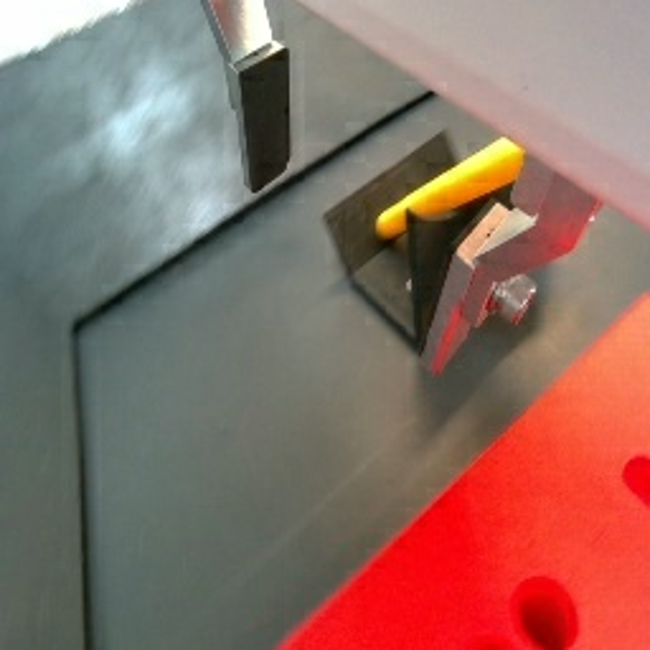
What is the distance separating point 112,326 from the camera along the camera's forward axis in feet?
1.143

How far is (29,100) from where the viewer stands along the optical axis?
369mm

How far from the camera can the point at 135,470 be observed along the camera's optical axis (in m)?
0.248

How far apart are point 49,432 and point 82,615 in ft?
0.337

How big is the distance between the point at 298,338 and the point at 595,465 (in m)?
0.185

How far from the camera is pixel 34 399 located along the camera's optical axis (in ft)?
0.881

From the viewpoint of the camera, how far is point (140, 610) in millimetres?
195

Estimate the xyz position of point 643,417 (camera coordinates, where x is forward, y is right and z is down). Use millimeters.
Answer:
(136, 113, 23)

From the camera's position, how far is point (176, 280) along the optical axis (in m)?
0.366

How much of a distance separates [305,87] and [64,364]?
30.4 centimetres

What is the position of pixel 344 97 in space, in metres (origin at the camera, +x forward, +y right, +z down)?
(0.429, 0.029, -0.187)

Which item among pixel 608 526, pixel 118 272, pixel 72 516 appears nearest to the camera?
pixel 608 526

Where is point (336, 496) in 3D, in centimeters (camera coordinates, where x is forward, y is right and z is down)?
(20.5, 1.0, 6.5)

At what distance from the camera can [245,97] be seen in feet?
0.477

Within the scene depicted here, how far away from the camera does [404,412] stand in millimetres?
223

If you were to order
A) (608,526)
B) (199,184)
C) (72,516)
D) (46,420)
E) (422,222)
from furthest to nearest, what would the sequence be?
(199,184) > (46,420) > (72,516) > (422,222) > (608,526)

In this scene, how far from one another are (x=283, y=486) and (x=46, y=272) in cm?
28.0

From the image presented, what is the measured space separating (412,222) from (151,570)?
7.51 inches

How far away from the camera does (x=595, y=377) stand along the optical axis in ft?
0.490

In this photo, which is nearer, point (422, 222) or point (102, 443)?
point (422, 222)

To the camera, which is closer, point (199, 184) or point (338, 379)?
point (338, 379)

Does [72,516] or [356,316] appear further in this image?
[356,316]

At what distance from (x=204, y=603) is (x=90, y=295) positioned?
256 millimetres
